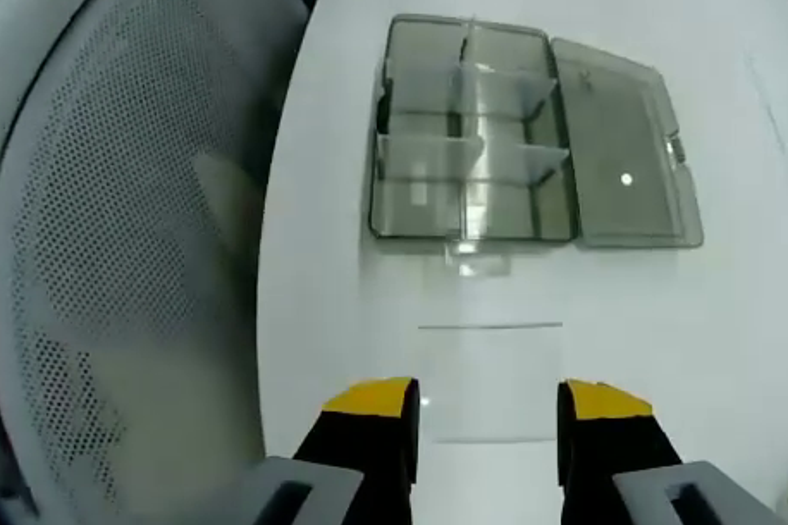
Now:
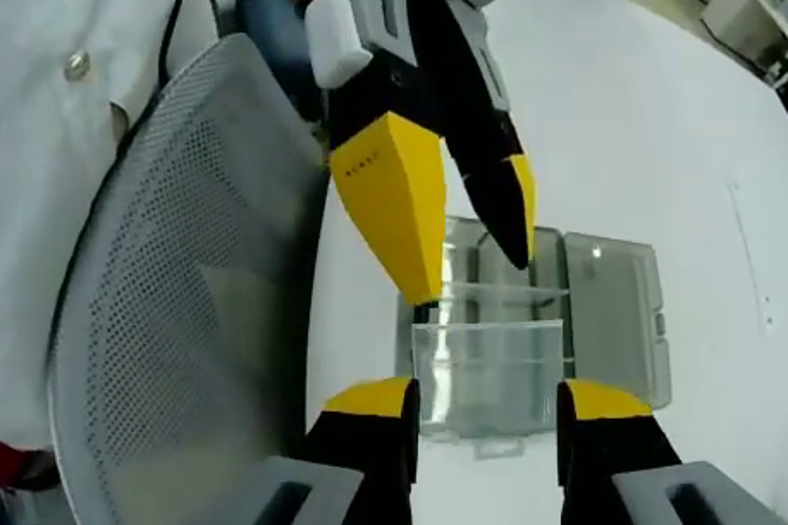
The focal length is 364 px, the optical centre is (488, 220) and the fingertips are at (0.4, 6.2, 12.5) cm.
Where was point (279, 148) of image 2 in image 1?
out of view
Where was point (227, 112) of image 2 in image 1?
out of view
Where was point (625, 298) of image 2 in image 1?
[632, 118]
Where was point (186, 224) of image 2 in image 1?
[158, 48]
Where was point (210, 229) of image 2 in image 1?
[181, 57]
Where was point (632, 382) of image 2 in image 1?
[651, 214]
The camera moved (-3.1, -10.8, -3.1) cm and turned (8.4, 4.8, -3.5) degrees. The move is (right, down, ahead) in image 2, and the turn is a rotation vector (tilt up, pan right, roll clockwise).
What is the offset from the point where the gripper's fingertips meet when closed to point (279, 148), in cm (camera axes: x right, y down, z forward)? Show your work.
Same point in image 1: out of view, so can't triangulate
Depth by eye ≈ 24.5 cm
Right of the camera ≈ -16.1 cm
Down from the camera ≈ -5.5 cm
From the fingertips = (right, down, depth) - fingertips = (-16.1, -5.5, 24.5) - (0.4, 6.2, 12.5) = (-16.5, -11.7, 12.0) cm
Between the fingers? no
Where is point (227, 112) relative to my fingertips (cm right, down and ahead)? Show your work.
Same point in image 1: out of view, so can't triangulate
Depth by eye ≈ 18.4 cm
Right of the camera ≈ -16.8 cm
Down from the camera ≈ -6.9 cm
From the fingertips = (right, down, depth) - fingertips = (-16.8, -6.9, 18.4) - (0.4, 6.2, 12.5) = (-17.2, -13.1, 5.9) cm
Between the fingers? no
